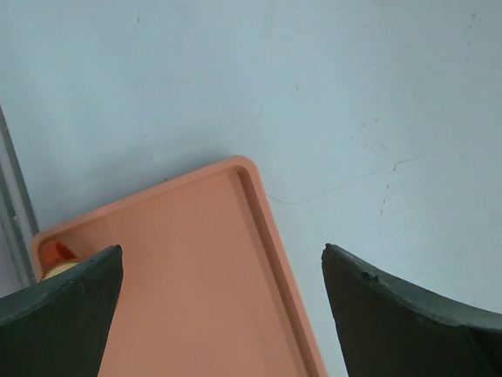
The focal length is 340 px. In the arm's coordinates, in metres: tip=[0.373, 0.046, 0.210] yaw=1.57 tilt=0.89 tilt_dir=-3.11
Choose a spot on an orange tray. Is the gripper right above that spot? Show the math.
Orange tray: at (212, 339)
Where the gripper would land: (233, 231)
Error right in the picture ≈ -0.023 m
Error up in the picture ≈ -0.106 m
Picture right, in the arm's axes = (cos(yaw), sin(yaw)) = (cos(1.57), sin(1.57)) = (0.001, 1.000)
Picture up, in the arm's axes = (-sin(yaw), cos(yaw)) = (-1.000, 0.001)
Move = error right * picture right + error up * picture up = -0.023 * (0.001, 1.000) + (-0.106) * (-1.000, 0.001) = (0.106, -0.023) m
Target = tip + move = (0.373, 0.046) + (0.106, -0.023) = (0.479, 0.023) m
Distance to move = sqrt(0.106^2 + (-0.023)^2) = 0.108 m
Lined up (within 0.02 m)? 0.108 >= 0.02, so no
